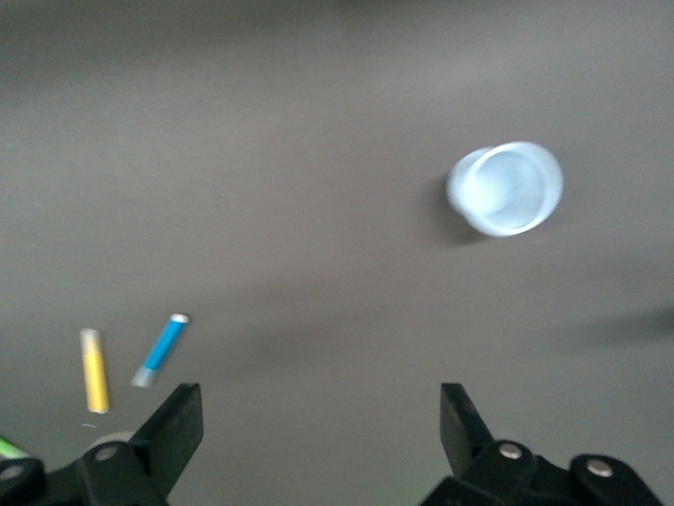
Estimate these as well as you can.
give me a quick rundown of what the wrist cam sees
A plain grey surface with a whitish translucent cup at upper right and a yellow and a blue stick-shaped item at lower left. Part of something green shows at the left edge. Two black gripper fingers come in from the bottom.
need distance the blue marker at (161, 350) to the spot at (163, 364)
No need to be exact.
around 27mm
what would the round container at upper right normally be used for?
Holding drinks
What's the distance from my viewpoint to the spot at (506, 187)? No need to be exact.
around 478mm
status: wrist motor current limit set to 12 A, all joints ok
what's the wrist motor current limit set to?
12 A
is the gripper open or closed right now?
It's open, with the two black fingers spread well apart.
